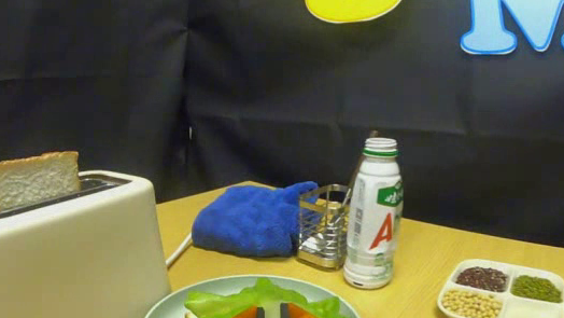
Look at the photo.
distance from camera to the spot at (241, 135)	99.0 cm
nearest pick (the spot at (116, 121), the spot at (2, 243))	The spot at (2, 243)
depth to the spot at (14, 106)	73.0 cm
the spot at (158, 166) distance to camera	111.1 cm
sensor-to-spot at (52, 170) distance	29.1 cm
